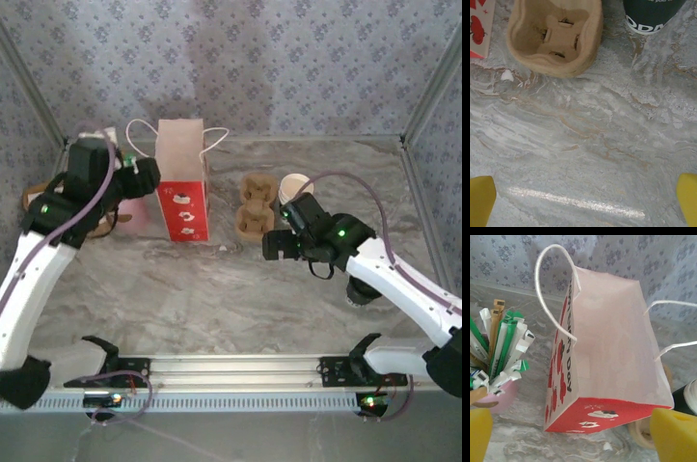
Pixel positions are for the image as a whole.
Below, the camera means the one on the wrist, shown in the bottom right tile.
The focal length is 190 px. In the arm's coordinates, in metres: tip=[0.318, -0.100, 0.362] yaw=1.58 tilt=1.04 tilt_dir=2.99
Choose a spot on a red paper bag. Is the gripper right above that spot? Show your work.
Red paper bag: at (603, 353)
Going straight down, the gripper lands at: (526, 455)
Offset right in the image ≈ 0.143 m
Offset up in the image ≈ 0.201 m
Image right, in the arm's axes = (cos(yaw), sin(yaw)) = (cos(1.58), sin(1.58)) = (-0.009, 1.000)
Image up, in the arm's axes = (-sin(yaw), cos(yaw)) = (-1.000, -0.009)
Move = offset right · image right + offset up · image up = 0.143 · (-0.009, 1.000) + 0.201 · (-1.000, -0.009) = (-0.202, 0.141) m
New position = tip + move = (0.318, -0.100) + (-0.202, 0.141) = (0.116, 0.041) m
Length of the move = √((-0.202)² + 0.141²) = 0.246 m
Lined up (within 0.02 m)? 0.246 ≥ 0.02, so no
